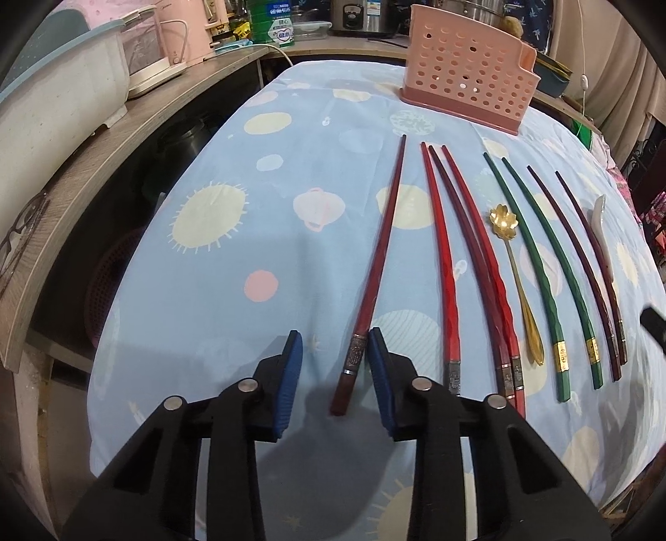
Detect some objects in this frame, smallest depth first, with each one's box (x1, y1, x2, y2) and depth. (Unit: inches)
- dark red chopstick: [429, 146, 516, 407], 4.3 in
- dark red chopstick: [330, 135, 406, 416], 4.4 in
- dark red chopstick: [420, 142, 461, 395], 4.7 in
- gold flower spoon: [490, 204, 544, 366], 6.3 in

